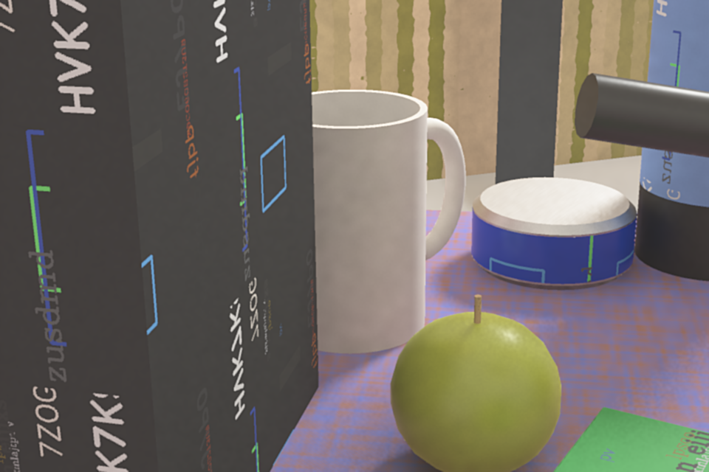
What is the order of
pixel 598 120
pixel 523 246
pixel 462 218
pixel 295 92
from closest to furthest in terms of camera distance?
pixel 598 120 < pixel 295 92 < pixel 523 246 < pixel 462 218

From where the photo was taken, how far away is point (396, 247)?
1.666 ft

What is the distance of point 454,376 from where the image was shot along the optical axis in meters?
0.395

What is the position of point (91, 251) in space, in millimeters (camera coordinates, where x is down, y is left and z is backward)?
(4, 68, -300)

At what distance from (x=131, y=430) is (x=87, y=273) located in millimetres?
46

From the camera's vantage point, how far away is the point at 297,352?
45.0 centimetres

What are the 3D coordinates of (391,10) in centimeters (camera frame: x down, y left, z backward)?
(-65.2, -10.6, -335.3)

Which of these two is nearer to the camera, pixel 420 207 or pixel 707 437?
pixel 707 437

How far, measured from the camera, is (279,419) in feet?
1.420

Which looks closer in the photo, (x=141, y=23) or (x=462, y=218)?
(x=141, y=23)

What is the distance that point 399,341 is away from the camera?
1.723 feet

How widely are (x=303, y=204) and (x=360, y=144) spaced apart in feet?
0.175

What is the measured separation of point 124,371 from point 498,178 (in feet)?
9.161

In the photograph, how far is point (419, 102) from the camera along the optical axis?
522 mm

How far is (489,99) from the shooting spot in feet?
11.656

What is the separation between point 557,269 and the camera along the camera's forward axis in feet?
1.887

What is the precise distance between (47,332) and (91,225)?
0.117 ft
